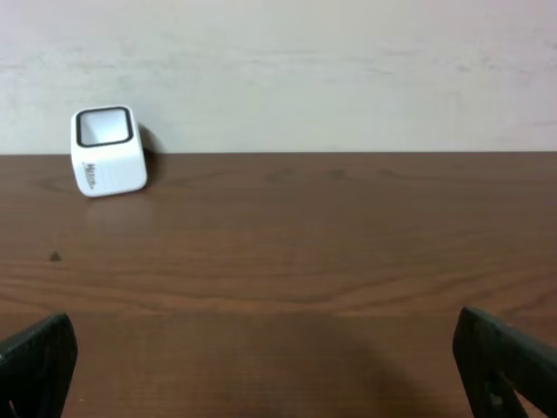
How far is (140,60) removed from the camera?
0.532m

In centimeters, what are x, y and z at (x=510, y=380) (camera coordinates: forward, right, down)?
(7.9, 4.7, 3.5)

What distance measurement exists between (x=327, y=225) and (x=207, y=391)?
23.0cm

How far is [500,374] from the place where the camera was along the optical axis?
0.267 ft

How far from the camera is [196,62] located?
53.4 centimetres

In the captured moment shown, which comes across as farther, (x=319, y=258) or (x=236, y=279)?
(x=319, y=258)

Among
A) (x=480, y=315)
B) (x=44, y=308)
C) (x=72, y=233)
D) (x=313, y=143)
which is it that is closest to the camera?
(x=480, y=315)

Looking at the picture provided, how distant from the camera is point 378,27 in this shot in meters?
0.514

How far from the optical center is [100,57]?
20.83 inches

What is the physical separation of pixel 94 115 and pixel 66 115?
0.106m

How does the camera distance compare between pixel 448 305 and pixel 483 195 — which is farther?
pixel 483 195

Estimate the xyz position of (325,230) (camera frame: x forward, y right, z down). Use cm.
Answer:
(42.1, 5.1, 2.4)

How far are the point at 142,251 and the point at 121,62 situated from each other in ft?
1.012

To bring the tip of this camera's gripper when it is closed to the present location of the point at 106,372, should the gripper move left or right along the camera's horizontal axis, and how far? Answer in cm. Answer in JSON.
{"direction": "left", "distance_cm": 12.0}

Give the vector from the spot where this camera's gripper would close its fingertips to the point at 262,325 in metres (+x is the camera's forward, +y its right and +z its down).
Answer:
(0.212, -0.008, 0.060)

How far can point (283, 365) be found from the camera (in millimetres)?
275

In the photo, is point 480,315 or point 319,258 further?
point 319,258

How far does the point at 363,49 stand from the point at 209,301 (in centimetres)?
40.5

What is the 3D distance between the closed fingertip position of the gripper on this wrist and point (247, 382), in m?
0.189

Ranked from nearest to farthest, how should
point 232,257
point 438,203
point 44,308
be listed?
point 44,308, point 232,257, point 438,203

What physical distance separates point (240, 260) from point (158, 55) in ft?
1.114

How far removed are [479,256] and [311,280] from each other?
176 millimetres

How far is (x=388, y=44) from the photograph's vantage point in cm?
52.5

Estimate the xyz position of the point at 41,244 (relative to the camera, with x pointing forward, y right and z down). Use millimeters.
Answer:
(394, -258, 39)

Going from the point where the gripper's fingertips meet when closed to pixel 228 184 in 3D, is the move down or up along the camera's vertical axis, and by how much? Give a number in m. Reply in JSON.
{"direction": "up", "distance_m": 0.069}

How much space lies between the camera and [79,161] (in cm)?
45.0

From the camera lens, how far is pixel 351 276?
14.10 inches
